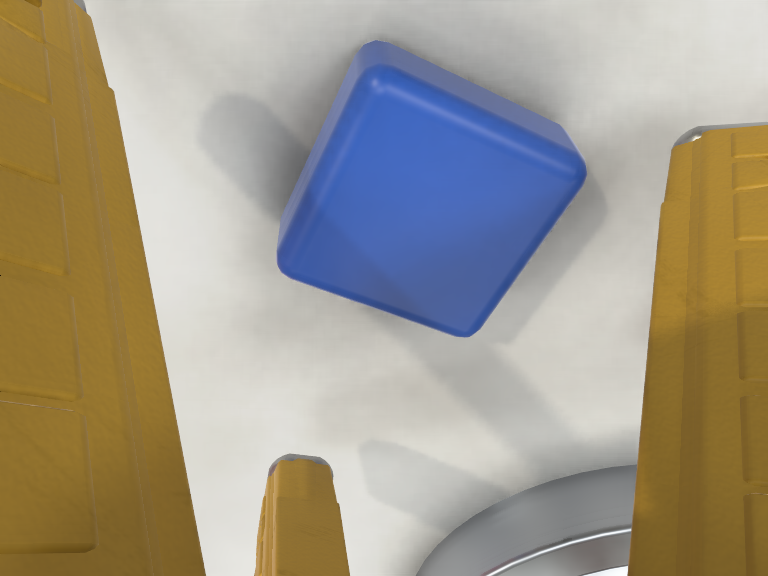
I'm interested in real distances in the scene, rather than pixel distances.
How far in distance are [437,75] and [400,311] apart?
0.163ft

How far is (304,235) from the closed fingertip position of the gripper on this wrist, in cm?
1.2

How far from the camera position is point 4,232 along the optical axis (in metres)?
0.06

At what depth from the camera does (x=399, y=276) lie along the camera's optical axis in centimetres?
14.5

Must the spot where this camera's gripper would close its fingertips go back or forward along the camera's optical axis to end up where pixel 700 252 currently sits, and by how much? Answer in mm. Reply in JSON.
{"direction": "back", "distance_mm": 40}

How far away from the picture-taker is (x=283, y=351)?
0.611 feet

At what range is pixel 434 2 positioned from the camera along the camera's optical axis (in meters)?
0.14

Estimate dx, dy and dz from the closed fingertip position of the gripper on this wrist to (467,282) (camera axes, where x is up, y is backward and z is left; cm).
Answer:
(-0.6, -1.2, -2.3)

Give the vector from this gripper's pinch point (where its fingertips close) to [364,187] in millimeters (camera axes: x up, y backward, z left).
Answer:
(12, 3, -1)

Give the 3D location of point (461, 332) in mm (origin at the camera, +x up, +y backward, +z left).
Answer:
(-10, -156, -17)

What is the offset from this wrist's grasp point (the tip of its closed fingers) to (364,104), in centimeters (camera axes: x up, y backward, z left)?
(2.5, 1.2, -0.2)

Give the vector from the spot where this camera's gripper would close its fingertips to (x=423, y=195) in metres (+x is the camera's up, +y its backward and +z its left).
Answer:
(0.010, 0.001, -0.013)

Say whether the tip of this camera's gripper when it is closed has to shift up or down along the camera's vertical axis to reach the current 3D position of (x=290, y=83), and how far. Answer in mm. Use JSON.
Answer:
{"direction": "up", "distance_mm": 35}

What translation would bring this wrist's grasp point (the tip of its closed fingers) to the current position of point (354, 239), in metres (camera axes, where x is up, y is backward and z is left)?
(0.002, -0.004, 0.001)

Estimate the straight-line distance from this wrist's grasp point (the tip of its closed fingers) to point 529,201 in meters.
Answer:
0.04

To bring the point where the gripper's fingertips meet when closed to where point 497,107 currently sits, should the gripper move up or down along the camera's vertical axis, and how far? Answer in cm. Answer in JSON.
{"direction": "up", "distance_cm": 2.7}

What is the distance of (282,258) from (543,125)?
0.06 metres

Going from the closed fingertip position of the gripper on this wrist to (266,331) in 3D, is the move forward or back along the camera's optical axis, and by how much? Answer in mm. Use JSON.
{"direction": "forward", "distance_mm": 46}

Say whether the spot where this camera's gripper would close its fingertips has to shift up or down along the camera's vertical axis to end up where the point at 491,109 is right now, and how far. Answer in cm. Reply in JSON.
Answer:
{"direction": "up", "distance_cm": 2.6}

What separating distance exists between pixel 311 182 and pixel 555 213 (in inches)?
1.92
